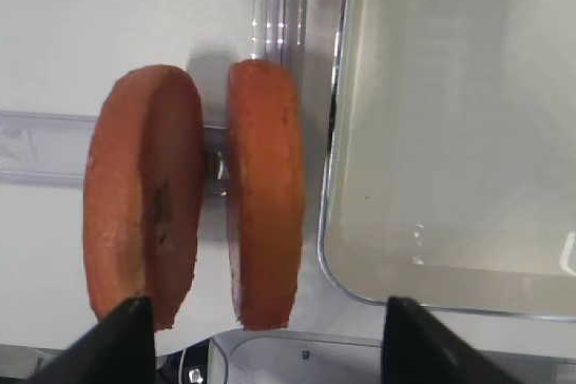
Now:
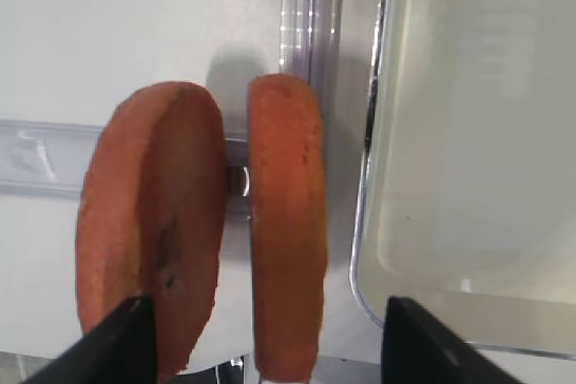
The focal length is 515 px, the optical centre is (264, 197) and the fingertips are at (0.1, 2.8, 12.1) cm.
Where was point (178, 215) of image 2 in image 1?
[169, 180]
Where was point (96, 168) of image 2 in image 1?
[101, 130]
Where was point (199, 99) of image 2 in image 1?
[185, 82]
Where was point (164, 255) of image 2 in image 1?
[159, 212]
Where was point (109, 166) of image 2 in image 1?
[113, 128]
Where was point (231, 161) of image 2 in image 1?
[208, 146]
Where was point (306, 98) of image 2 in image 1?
[283, 75]
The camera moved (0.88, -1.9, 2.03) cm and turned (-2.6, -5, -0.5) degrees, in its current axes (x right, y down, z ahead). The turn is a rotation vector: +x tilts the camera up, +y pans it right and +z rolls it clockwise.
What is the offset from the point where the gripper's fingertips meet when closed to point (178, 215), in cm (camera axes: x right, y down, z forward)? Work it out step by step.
Same point in image 1: (169, 180)
Lens distortion: small
Without the rotation = (169, 180) rotated by (2.6, 5, 0.5) degrees = (215, 156)
Parallax in y = 156 - 215 = -59 px
Pixels from centre = 156 - 197 = -41 px
Depth = (focal length * move down - pixels from centre * move ahead) / parallax = (515 * (-1.9) - (-41) * 2.03) / (-59) = (-978.5 - (-83.23)) / (-59) = -895.27 / (-59) = 15.2 cm
Right of the camera = (x - centre x) * depth / focal length = (178 - 264) * 15.2 / 515 = -2.5 cm
Down from the camera = (y - centre y) * depth / focal length = (215 - 197) * 15.2 / 515 = 0.5 cm
From the fingertips = (right, down, depth) - fingertips = (-2.5, 0.5, 15.2) - (0.1, 2.8, 12.1) = (-2.6, -2.3, 3.1) cm
Between the fingers? no
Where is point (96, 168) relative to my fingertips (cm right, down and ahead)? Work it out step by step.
Same point in image 1: (101, 130)
Lens distortion: small
Without the rotation = (101, 130) rotated by (2.6, 5, 0.5) degrees = (149, 107)
Parallax in y = 107 - 168 = -61 px
Pixels from centre = 107 - 197 = -90 px
Depth = (focal length * move down - pixels from centre * move ahead) / parallax = (515 * (-1.9) - (-90) * 2.03) / (-61) = (-978.5 - (-182.7)) / (-61) = -795.8 / (-61) = 13.0 cm
Right of the camera = (x - centre x) * depth / focal length = (96 - 264) * 13.0 / 515 = -4.2 cm
Down from the camera = (y - centre y) * depth / focal length = (168 - 197) * 13.0 / 515 = -0.7 cm
From the fingertips = (right, down, depth) - fingertips = (-4.2, -0.7, 13.0) - (0.1, 2.8, 12.1) = (-4.3, -3.5, 0.9) cm
Between the fingers? no
